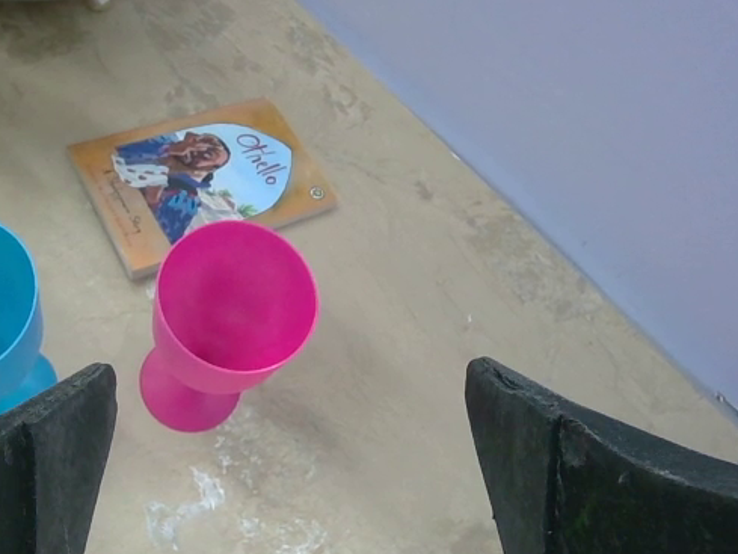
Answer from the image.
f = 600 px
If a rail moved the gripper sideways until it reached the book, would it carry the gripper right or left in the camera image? left
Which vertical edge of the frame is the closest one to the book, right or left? left
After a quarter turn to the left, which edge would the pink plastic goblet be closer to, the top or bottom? bottom
